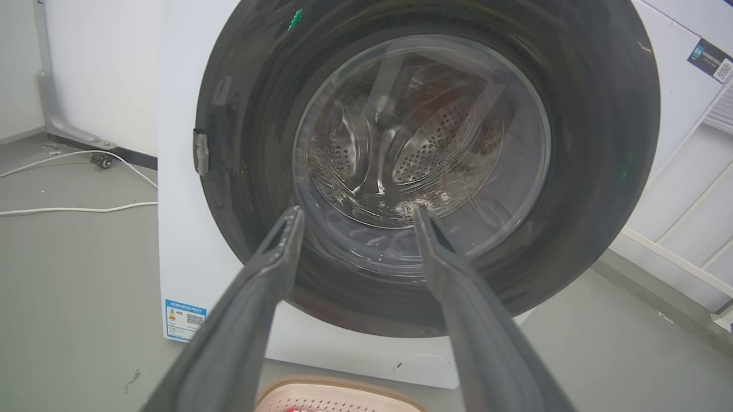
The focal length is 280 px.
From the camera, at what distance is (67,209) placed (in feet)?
2.491

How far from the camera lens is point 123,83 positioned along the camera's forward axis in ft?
2.782

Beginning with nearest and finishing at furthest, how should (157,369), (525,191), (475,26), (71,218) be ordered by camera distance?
(475,26), (525,191), (157,369), (71,218)

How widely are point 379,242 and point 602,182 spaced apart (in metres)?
0.282

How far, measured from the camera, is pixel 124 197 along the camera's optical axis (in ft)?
2.826

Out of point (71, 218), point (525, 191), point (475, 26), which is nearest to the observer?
point (475, 26)

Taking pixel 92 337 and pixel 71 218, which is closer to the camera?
pixel 92 337

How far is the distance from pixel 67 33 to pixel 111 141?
0.341 metres

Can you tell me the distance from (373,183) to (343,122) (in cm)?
9.7

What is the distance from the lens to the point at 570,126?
0.291 metres

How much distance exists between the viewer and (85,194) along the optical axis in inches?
32.56

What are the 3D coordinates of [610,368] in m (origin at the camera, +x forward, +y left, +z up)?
(0.842, -0.772, -0.548)

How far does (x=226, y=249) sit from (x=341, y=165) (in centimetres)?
21.4

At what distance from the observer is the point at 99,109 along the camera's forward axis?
2.920ft

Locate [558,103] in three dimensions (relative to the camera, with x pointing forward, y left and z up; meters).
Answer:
(0.283, -0.197, 0.094)

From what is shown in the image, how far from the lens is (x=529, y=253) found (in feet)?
1.205

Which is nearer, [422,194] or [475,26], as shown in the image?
[475,26]

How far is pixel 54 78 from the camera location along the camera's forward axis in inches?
33.13

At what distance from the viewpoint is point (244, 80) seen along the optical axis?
0.889 ft

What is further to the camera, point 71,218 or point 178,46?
point 71,218

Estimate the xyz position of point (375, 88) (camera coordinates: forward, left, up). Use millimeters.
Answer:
(322, -11, 123)

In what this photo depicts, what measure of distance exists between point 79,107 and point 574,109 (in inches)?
52.25

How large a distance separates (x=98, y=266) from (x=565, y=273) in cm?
95.6
